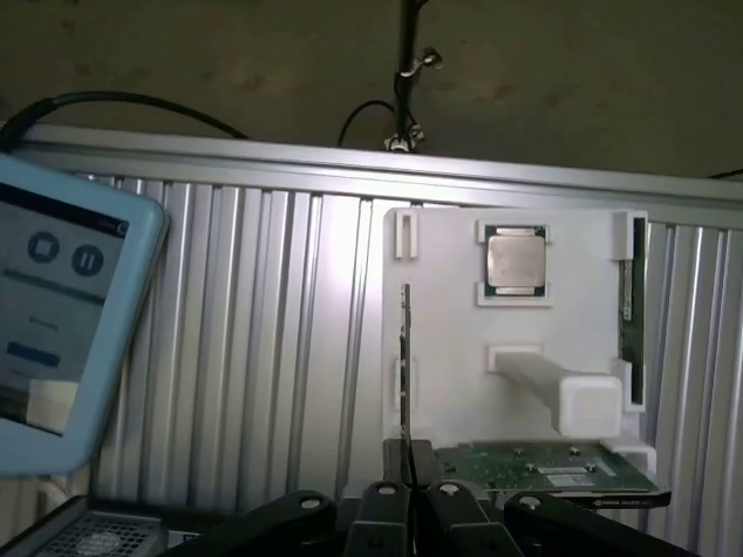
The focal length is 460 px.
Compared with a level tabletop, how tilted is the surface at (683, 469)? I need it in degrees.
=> 0°
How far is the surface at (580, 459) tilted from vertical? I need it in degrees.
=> 6°
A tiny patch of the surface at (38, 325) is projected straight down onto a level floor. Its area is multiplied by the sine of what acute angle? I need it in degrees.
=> 89°
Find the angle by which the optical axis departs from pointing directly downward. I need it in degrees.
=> 2°
